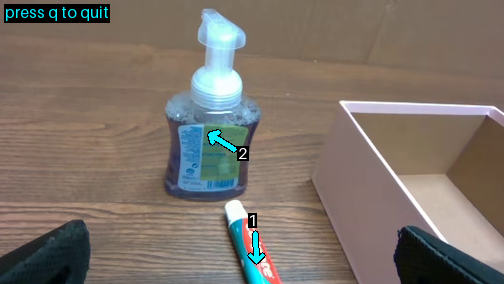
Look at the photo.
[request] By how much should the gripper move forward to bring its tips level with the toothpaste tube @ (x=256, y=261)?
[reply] 101 millimeters
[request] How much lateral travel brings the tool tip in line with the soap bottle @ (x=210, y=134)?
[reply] Left 28 millimeters
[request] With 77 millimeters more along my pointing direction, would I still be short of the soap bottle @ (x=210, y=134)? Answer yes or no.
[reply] Yes
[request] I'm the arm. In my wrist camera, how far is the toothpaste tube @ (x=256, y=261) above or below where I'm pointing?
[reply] Down 131 millimeters
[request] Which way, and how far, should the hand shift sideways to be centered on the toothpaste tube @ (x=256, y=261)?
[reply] Right 9 millimeters
